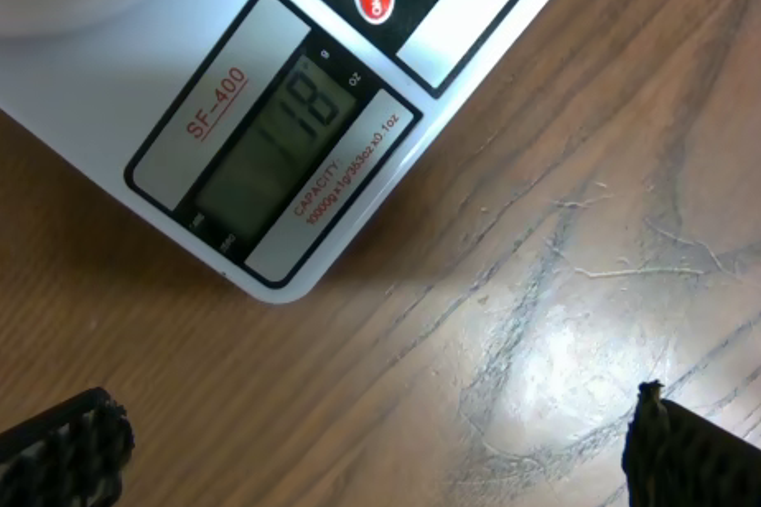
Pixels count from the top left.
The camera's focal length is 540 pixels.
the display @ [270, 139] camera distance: 15.1 cm.
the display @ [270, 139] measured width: 2.0 cm.
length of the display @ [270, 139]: 5.1 cm.
